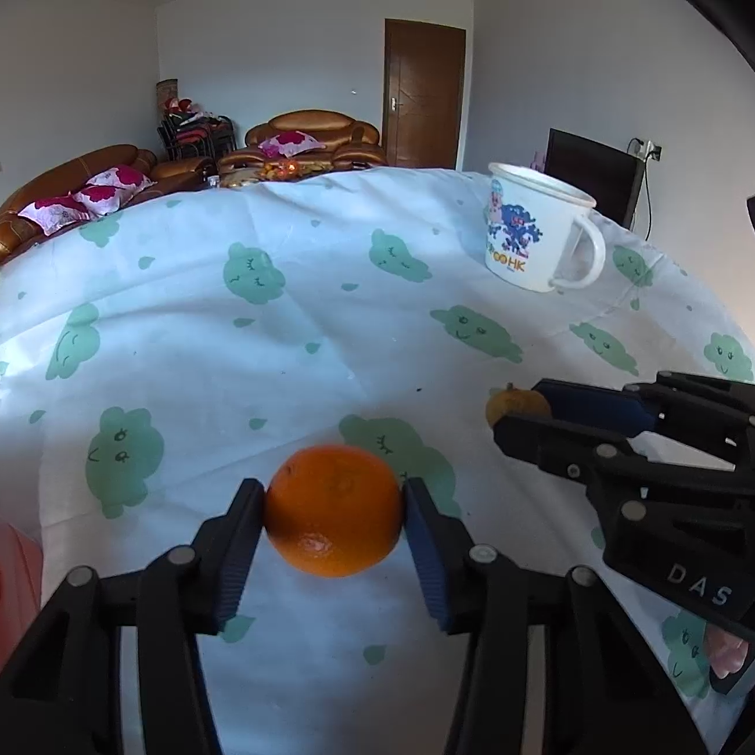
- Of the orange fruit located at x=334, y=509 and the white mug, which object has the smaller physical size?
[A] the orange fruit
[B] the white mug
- [A]
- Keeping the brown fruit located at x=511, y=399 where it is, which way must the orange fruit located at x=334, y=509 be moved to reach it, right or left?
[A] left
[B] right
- [B]
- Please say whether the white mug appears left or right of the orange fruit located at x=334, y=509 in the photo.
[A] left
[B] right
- [B]
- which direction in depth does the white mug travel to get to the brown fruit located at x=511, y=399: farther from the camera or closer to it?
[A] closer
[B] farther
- [A]
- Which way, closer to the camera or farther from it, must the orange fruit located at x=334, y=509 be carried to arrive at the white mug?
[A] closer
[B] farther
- [B]
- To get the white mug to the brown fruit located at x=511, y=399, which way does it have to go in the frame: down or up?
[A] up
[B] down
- [B]
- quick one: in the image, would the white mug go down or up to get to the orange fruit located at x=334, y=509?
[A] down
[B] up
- [A]
